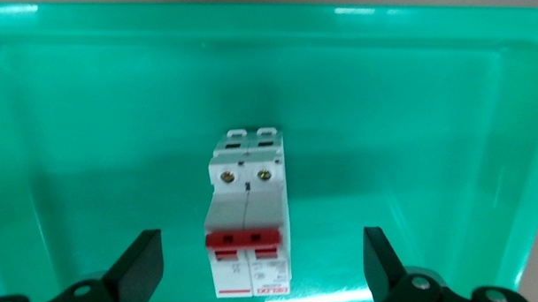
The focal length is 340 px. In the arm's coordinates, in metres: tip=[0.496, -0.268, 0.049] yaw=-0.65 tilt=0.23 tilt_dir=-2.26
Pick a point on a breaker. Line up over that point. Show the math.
Breaker: at (246, 223)
Where the gripper would land: (262, 234)
Error right in the picture ≈ -0.007 m
Error up in the picture ≈ 0.014 m
Picture right, in the arm's axes = (cos(yaw), sin(yaw)) = (cos(-0.65), sin(-0.65)) = (0.796, -0.605)
Picture up, in the arm's axes = (-sin(yaw), cos(yaw)) = (0.605, 0.796)
Move = error right × picture right + error up × picture up = -0.007 × (0.796, -0.605) + 0.014 × (0.605, 0.796) = (0.003, 0.015) m
New position = tip + move = (0.496, -0.268) + (0.003, 0.015) = (0.499, -0.253) m
Length of the move = √(0.003² + 0.015²) = 0.015 m
Lined up before the move (within 0.02 m)? 0.015 < 0.02, so yes
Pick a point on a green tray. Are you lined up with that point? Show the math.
Green tray: at (419, 115)
Where the gripper would land: (262, 234)
Error right in the picture ≈ 0.090 m
Error up in the picture ≈ 0.040 m
Picture right, in the arm's axes = (cos(yaw), sin(yaw)) = (cos(-0.65), sin(-0.65)) = (0.796, -0.605)
Picture up, in the arm's axes = (-sin(yaw), cos(yaw)) = (0.605, 0.796)
Move = error right × picture right + error up × picture up = 0.090 × (0.796, -0.605) + 0.040 × (0.605, 0.796) = (0.096, -0.023) m
New position = tip + move = (0.496, -0.268) + (0.096, -0.023) = (0.592, -0.291) m
Length of the move = √(0.096² + (-0.023)²) = 0.099 m
Lined up (within 0.02 m)? 0.099 ≥ 0.02, so no
